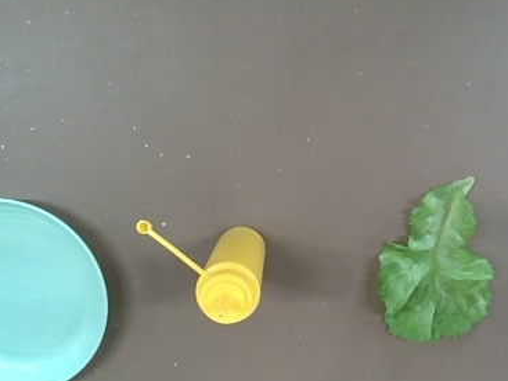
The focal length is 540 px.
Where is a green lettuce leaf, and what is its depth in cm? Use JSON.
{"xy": [435, 283], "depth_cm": 53.0}
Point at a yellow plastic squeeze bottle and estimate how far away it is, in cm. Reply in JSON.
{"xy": [229, 286], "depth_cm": 38.0}
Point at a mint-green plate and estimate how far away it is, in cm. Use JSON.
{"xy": [4, 293], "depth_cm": 53.3}
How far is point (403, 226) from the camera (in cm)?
52.9
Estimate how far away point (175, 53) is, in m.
0.496
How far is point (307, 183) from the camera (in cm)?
52.0
